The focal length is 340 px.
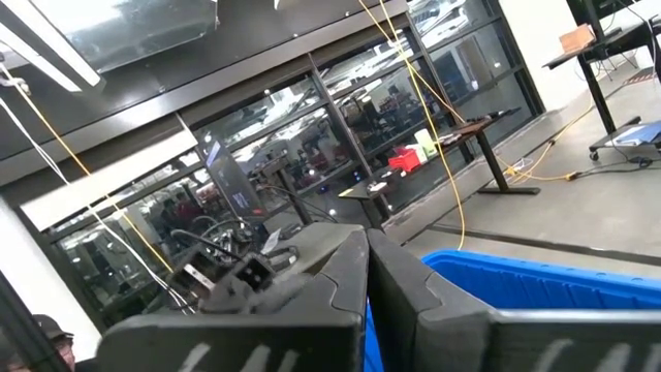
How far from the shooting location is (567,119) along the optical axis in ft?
14.545

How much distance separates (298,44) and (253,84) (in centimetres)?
66.9

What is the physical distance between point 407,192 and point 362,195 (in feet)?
4.496

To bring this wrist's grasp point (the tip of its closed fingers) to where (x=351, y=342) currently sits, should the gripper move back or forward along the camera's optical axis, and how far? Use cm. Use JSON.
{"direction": "back", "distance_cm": 7.3}

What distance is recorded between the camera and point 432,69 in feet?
14.335

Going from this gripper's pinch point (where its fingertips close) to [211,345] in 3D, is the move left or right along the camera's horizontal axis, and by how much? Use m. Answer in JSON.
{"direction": "left", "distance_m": 0.024}

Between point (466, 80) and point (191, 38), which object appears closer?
point (191, 38)

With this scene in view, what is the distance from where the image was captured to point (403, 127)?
4.210m

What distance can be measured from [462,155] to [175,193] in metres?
3.607

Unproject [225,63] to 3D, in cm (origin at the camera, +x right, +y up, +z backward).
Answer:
(-113.3, 125.7, -339.9)

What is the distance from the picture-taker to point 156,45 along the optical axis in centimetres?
298.9

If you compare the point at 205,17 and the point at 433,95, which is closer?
the point at 205,17

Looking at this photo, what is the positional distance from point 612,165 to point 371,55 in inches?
107.05

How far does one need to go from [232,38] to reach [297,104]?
94.2 centimetres

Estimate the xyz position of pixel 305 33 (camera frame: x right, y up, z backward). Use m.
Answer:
(-0.349, 1.695, -3.691)

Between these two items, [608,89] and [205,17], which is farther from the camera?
[608,89]

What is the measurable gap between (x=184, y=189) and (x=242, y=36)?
5.535 ft

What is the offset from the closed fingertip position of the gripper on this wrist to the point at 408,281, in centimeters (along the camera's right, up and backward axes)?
(0.5, -0.1, 3.9)

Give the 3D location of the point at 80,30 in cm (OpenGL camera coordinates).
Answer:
(-181.4, 110.3, -233.7)

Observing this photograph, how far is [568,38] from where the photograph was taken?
8.734 ft

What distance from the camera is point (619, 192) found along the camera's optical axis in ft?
7.912

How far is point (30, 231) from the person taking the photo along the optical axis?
2.902m

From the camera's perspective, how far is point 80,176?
3.002 metres

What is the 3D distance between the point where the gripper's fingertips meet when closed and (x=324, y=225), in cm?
133.7

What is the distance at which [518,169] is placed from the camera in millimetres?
3732
